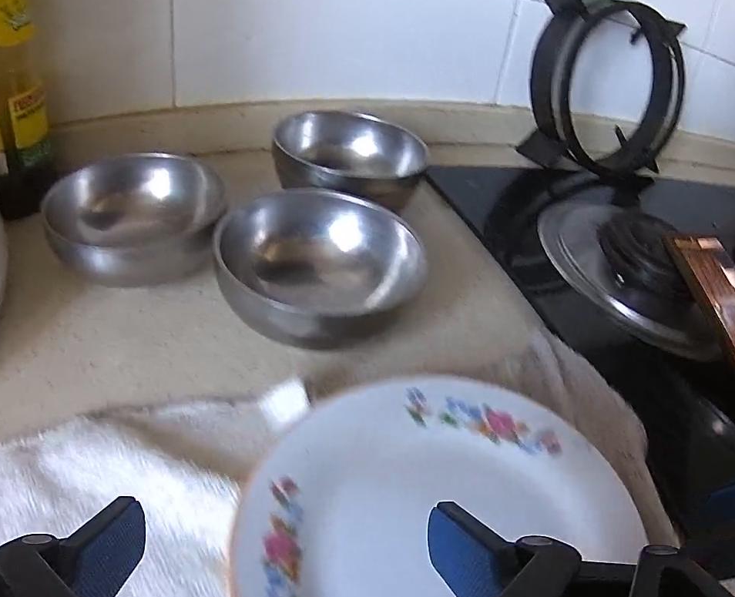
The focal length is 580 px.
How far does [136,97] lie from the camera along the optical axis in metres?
0.447

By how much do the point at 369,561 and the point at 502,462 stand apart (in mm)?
77

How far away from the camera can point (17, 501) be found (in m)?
0.213

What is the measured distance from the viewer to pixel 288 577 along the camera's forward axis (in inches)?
7.70

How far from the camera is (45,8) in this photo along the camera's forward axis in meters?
0.364

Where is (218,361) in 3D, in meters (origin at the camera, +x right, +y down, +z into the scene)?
(-0.082, 0.034, 0.310)

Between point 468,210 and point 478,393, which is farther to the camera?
point 468,210

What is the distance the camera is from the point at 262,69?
47.7 centimetres

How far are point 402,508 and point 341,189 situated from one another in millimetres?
217

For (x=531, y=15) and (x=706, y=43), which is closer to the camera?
(x=531, y=15)

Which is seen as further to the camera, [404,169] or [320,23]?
[320,23]

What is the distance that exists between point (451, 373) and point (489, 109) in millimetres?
354

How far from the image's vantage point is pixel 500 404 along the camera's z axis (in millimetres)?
262

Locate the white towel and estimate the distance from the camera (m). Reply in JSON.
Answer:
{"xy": [0, 497], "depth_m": 0.213}

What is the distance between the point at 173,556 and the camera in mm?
205

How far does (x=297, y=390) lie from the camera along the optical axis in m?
0.279

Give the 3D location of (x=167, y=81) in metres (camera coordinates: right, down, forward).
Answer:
(-0.163, -0.190, 0.450)

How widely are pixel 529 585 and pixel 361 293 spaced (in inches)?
10.11
